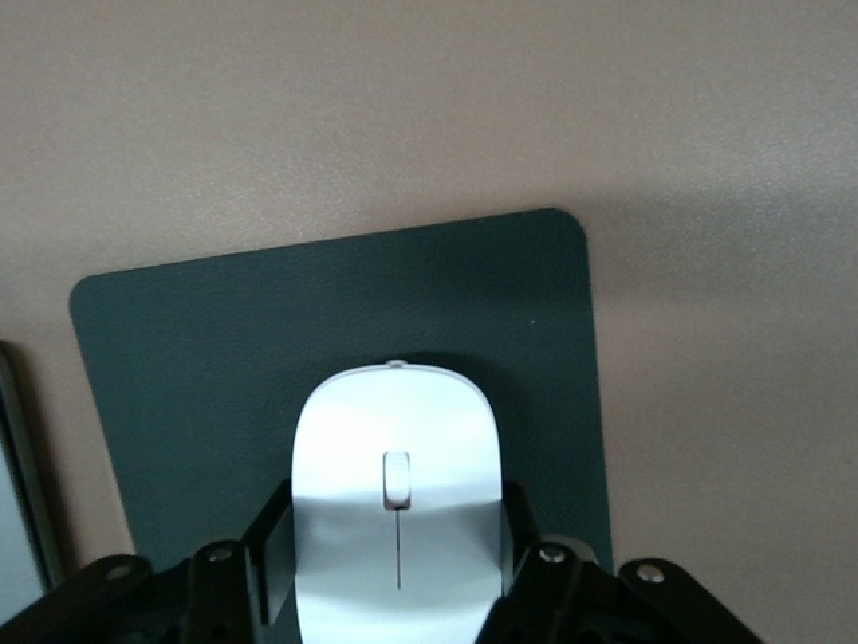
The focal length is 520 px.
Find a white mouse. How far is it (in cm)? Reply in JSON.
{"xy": [397, 450], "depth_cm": 14.1}
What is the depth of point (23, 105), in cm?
15.2
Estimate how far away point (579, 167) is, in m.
0.15
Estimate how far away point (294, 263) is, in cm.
15.7
